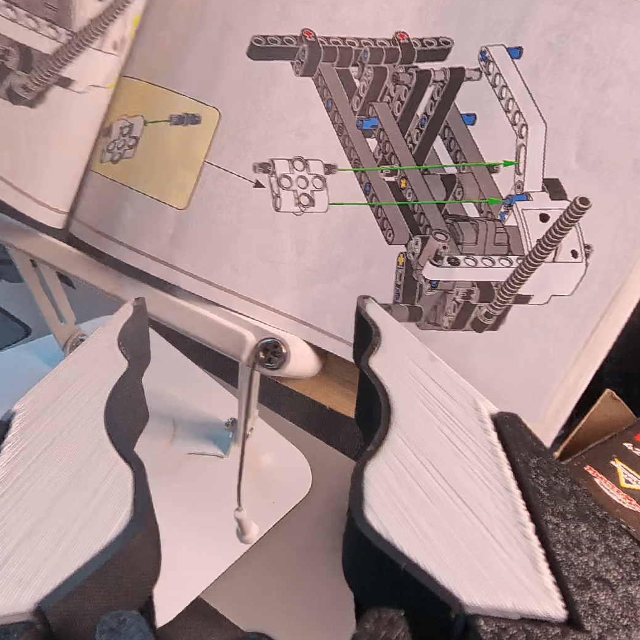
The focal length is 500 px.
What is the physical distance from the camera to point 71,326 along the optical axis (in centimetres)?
32.9

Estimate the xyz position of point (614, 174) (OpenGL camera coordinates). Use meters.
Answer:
(0.083, 0.041, -0.160)

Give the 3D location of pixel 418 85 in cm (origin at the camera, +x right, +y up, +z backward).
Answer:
(2.8, 7.0, -16.2)

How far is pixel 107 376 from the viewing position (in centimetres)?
9.6

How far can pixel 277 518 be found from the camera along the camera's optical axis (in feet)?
0.987

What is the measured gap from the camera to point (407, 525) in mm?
72

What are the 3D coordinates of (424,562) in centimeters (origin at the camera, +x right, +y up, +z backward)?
(1.4, -3.3, -6.7)

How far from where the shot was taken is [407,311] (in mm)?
170

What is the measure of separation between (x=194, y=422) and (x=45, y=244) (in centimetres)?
18.7

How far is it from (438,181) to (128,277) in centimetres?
10.9

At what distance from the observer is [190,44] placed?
6.42 inches

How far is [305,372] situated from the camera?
177 mm

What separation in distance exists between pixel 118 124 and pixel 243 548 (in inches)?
8.97

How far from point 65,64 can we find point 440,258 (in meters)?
0.126

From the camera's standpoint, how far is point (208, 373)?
0.394m

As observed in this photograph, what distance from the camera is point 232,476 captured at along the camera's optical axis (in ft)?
1.032
